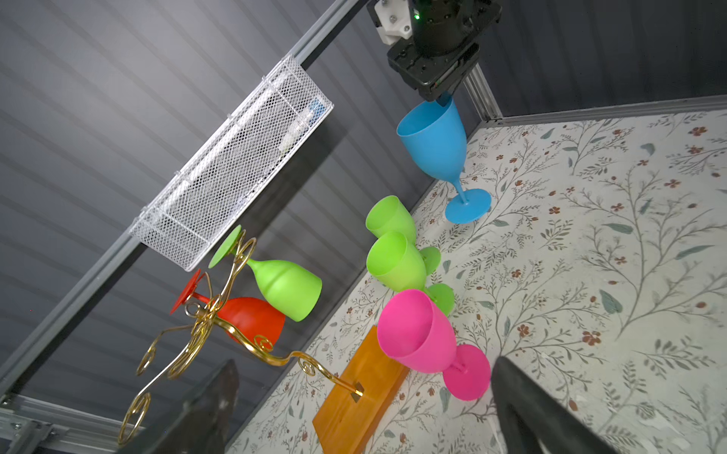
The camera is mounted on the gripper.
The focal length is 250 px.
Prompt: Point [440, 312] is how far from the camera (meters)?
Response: 0.310

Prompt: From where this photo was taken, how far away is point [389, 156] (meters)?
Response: 0.697

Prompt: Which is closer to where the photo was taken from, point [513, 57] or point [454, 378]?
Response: point [454, 378]

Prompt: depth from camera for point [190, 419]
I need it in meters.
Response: 0.069

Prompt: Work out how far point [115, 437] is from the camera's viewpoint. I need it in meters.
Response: 0.567

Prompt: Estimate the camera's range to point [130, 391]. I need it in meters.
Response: 0.576

